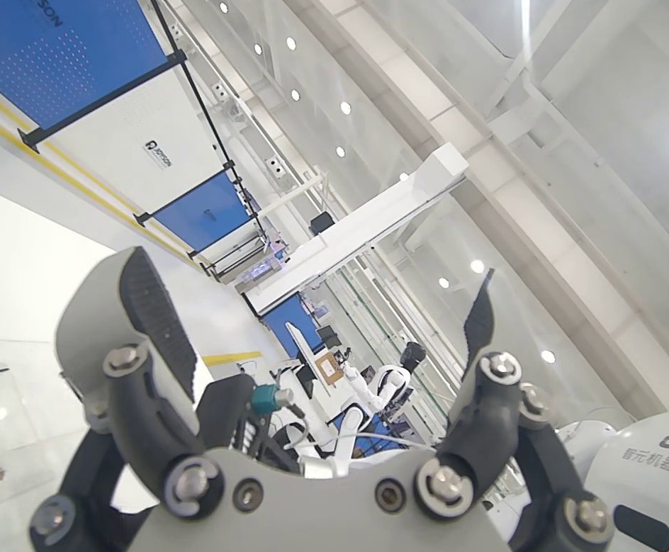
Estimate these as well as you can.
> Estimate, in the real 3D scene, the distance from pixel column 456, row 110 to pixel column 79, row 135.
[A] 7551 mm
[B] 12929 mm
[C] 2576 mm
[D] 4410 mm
[D]
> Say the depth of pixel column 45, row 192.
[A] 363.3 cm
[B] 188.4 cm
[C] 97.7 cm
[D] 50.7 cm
[B]
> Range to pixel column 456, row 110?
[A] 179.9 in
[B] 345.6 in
[A]
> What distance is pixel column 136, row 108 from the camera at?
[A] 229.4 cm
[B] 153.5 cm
[A]
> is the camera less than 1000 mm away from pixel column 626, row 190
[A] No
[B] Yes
[A]
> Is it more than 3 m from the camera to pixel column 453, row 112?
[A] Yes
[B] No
[A]
